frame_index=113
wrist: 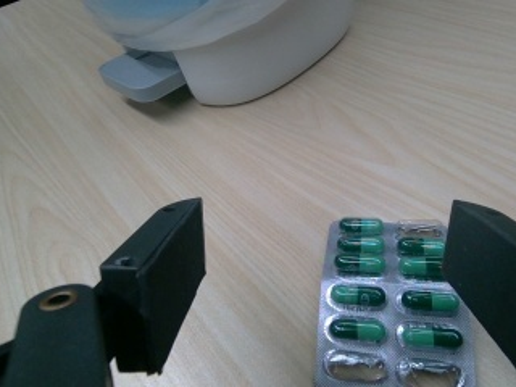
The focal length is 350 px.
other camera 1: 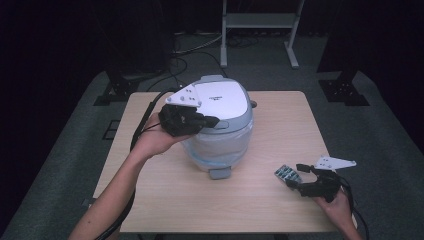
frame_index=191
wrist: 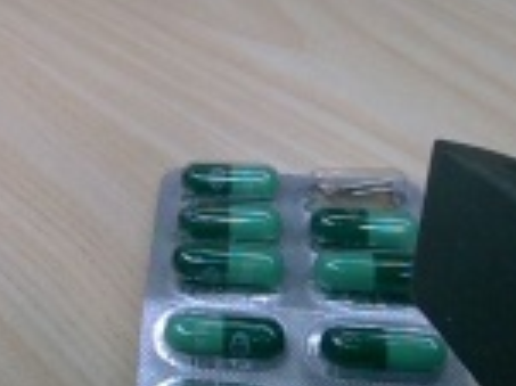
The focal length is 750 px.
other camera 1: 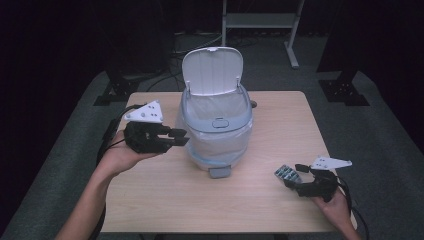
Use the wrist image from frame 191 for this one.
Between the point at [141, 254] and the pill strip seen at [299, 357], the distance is 4.0 centimeters.
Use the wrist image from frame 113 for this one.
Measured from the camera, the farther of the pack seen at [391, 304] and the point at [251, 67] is the point at [251, 67].
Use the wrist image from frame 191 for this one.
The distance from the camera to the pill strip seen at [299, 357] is 14.3 centimeters.
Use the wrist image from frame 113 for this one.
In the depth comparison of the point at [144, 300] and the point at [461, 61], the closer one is the point at [144, 300].
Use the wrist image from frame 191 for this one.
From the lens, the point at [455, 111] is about 18.8 centimeters away.
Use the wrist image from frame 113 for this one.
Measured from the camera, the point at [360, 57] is 27.0 centimeters away.
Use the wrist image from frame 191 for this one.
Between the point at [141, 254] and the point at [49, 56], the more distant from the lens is the point at [49, 56].
